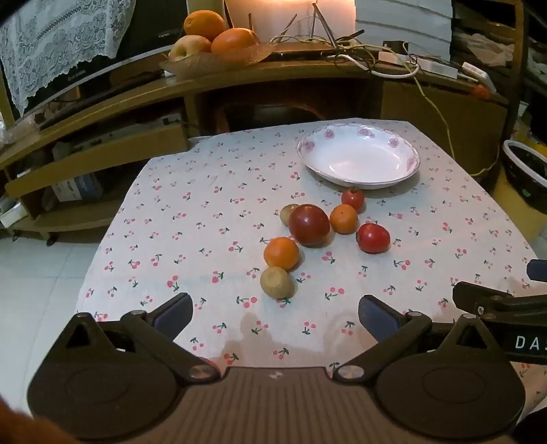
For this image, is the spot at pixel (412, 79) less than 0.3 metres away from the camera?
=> nope
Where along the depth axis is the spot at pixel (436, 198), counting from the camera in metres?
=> approximately 0.30 metres
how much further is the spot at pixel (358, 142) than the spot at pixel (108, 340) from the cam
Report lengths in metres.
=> approximately 0.33 metres
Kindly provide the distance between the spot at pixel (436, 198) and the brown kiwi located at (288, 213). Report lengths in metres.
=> approximately 0.21 metres
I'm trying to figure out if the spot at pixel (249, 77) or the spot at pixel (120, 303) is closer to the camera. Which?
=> the spot at pixel (120, 303)
